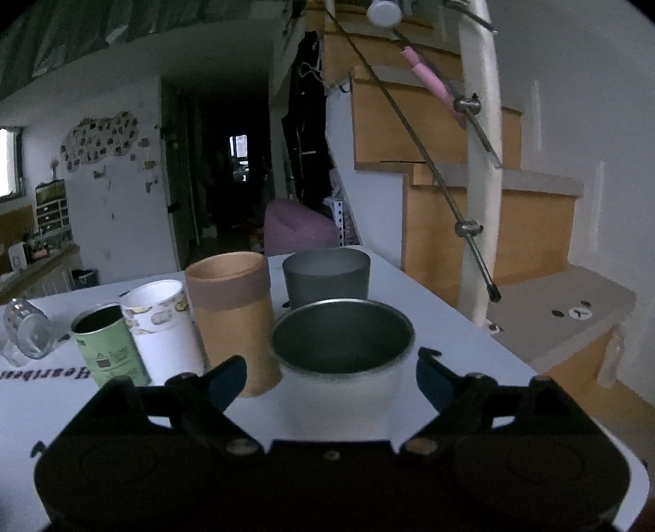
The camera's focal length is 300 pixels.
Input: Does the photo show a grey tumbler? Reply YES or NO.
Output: YES.
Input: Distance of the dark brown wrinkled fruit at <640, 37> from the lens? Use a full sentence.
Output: I don't see any dark brown wrinkled fruit in this image.
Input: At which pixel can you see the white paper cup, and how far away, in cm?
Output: <164, 327>, 22.5 cm
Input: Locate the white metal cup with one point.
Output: <342, 356>
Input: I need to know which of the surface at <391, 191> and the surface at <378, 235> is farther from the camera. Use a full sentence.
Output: Measured from the camera, the farther of the surface at <391, 191> and the surface at <378, 235> is the surface at <378, 235>.
